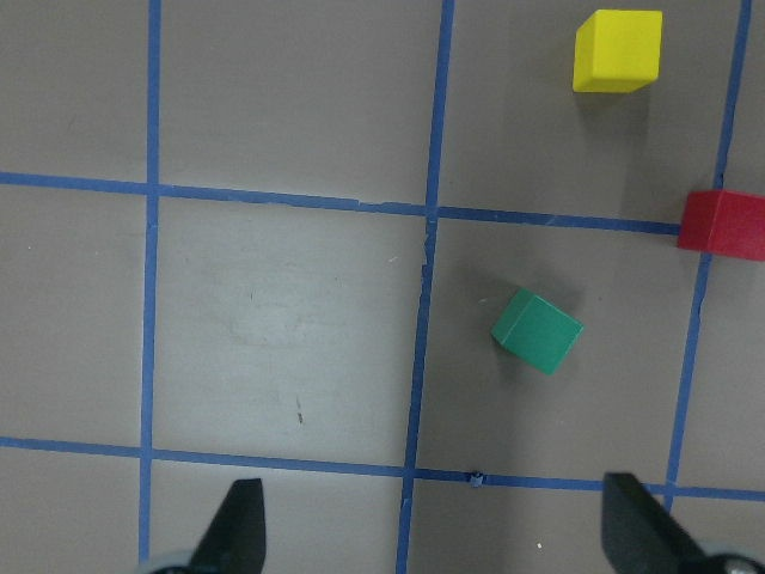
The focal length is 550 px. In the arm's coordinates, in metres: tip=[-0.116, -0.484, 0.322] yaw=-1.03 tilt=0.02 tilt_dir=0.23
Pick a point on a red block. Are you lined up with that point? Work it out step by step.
Red block: at (723, 220)
Spot straight below the gripper: (400, 320)
Error right in the picture ≈ 0.251 m
Error up in the picture ≈ 0.082 m
Picture right, in the arm's axes = (cos(yaw), sin(yaw)) = (cos(-1.03), sin(-1.03)) = (0.515, -0.857)
Picture up, in the arm's axes = (-sin(yaw), cos(yaw)) = (0.857, 0.515)
Move = error right × picture right + error up × picture up = 0.251 × (0.515, -0.857) + 0.082 × (0.857, 0.515) = (0.200, -0.173) m
Goal = tip + move = (-0.116, -0.484) + (0.200, -0.173) = (0.084, -0.657) m
Length of the move = √(0.200² + (-0.173)²) = 0.264 m
Lined up (within 0.02 m)? 0.264 ≥ 0.02, so no
